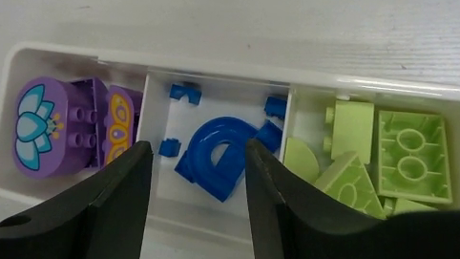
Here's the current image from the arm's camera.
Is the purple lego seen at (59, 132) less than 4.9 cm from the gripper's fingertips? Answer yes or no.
no
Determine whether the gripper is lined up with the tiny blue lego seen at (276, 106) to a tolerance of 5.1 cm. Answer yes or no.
no
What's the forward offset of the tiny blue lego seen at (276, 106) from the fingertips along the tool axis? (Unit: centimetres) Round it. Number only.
6
